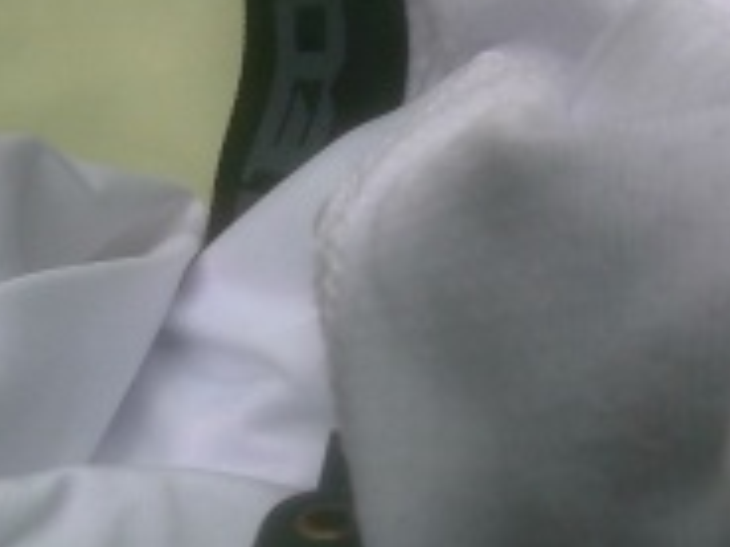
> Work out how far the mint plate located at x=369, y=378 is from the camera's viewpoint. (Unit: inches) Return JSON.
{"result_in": null}
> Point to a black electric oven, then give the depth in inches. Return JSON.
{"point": null, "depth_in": null}
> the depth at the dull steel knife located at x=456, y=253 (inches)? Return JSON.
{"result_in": null}
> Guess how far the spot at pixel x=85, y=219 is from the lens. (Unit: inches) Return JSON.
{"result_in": 5.4}
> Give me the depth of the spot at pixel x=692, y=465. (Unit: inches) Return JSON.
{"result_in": 2.5}
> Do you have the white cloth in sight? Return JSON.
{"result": true}
